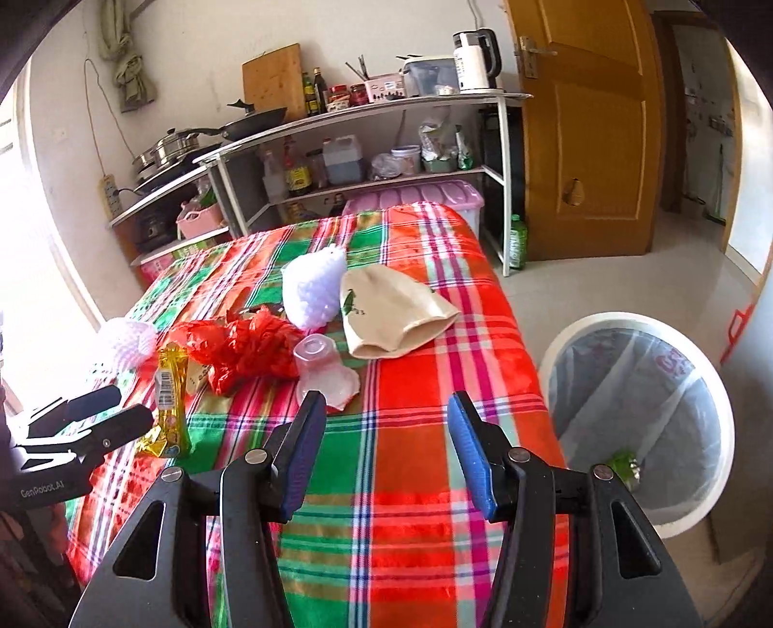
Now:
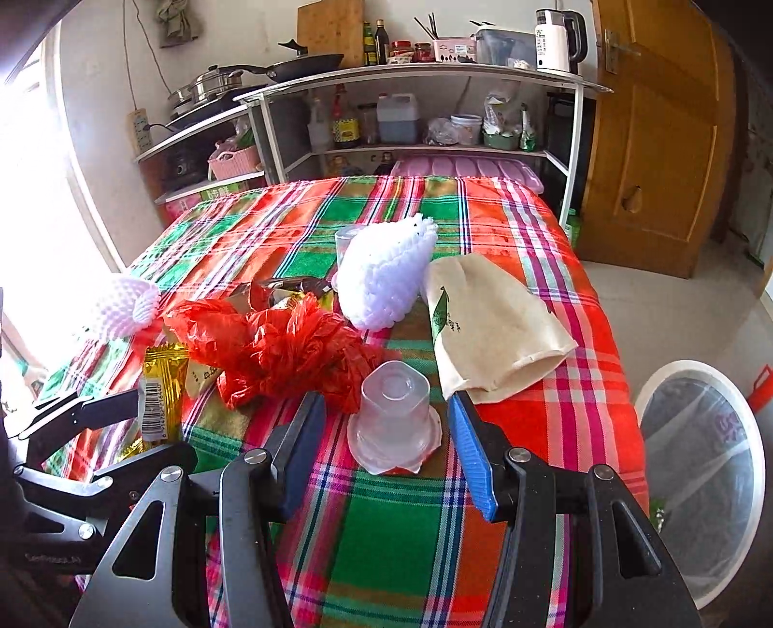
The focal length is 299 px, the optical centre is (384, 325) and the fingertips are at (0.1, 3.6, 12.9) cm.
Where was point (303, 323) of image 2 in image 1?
[260, 323]
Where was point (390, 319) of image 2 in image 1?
[323, 319]
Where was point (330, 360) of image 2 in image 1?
[278, 342]
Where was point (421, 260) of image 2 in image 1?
[336, 274]
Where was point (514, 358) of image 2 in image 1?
[404, 326]
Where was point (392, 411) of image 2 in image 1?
[311, 359]
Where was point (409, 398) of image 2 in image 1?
[322, 351]
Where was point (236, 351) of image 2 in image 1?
[220, 344]
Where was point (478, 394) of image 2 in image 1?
[379, 353]
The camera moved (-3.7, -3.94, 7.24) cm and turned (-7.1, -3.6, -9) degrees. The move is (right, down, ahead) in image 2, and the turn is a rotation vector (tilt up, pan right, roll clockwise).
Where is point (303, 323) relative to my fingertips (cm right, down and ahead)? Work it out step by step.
Same point in image 1: (260, 323)
Lens distortion: small
Corrected for the turn = (260, 323) rotated by (7.1, 3.6, 9) degrees = (285, 269)
Shift in y = 269 - 323 = -54 px
Pixels from centre = 269 - 325 = -56 px
Depth = (focal length * move down - pixels from centre * move ahead) / shift = (299 * (-3.94) - (-56) * 7.24) / (-54) = (-1178.06 - (-405.44)) / (-54) = -772.62 / (-54) = 14.3 cm
Right of the camera = (x - centre x) * depth / focal length = (303 - 384) * 14.3 / 299 = -3.9 cm
Down from the camera = (y - centre y) * depth / focal length = (323 - 325) * 14.3 / 299 = -0.1 cm
Offset = (right, down, depth) - fingertips = (-3.9, -0.1, 14.3) - (0.1, 3.6, 12.9) = (-4.0, -3.7, 1.4) cm
Between the fingers? no
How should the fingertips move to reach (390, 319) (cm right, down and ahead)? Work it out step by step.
Same point in image 1: (323, 319)
Lens distortion: small
Corrected for the turn = (323, 319) rotated by (7.1, 3.6, 9) degrees = (346, 274)
Shift in y = 274 - 319 = -45 px
Pixels from centre = 274 - 325 = -51 px
Depth = (focal length * move down - pixels from centre * move ahead) / shift = (299 * (-3.94) - (-51) * 7.24) / (-45) = (-1178.06 - (-369.24)) / (-45) = -808.82 / (-45) = 18.0 cm
Right of the camera = (x - centre x) * depth / focal length = (390 - 384) * 18.0 / 299 = 0.4 cm
Down from the camera = (y - centre y) * depth / focal length = (319 - 325) * 18.0 / 299 = -0.4 cm
Offset = (right, down, depth) - fingertips = (0.4, -0.4, 18.0) - (0.1, 3.6, 12.9) = (0.3, -4.0, 5.1) cm
Between the fingers? no
